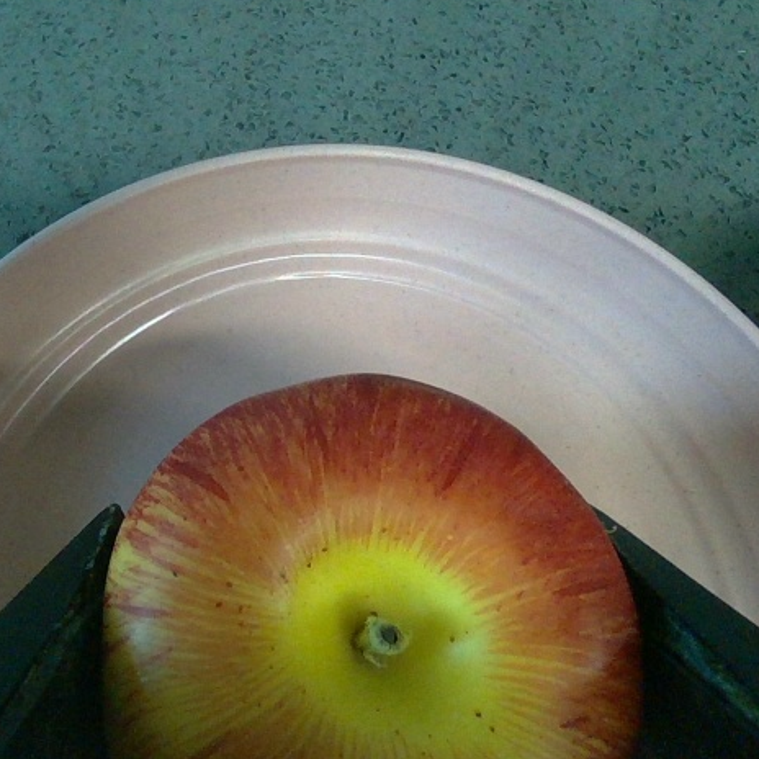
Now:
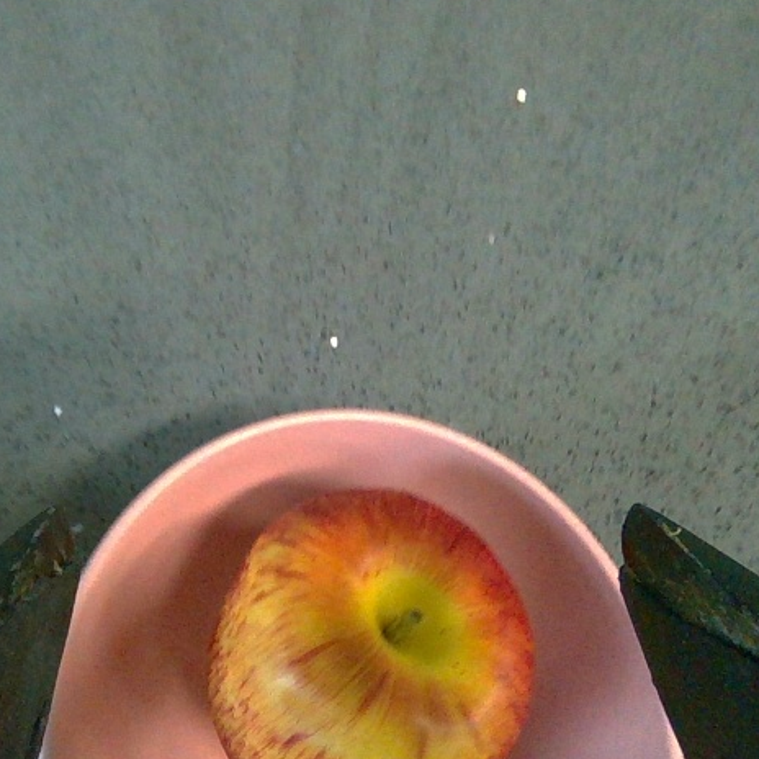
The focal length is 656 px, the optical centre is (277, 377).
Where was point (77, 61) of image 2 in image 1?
out of view
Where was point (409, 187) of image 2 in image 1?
out of view
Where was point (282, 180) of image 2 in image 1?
out of view
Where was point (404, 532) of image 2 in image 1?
moved
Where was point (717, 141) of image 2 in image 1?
out of view
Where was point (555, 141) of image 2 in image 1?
out of view
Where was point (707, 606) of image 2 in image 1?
on the gripper
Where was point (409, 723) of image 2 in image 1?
out of view
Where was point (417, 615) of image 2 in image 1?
moved
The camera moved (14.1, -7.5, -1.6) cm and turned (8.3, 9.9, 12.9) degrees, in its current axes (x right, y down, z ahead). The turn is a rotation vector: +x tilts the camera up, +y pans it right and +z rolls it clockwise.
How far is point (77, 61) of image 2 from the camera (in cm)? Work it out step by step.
Match in image 1: out of view, so can't triangulate
Depth ≈ 33.2 cm
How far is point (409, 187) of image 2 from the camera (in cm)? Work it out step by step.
Match in image 1: out of view, so can't triangulate
Depth ≈ 29.5 cm
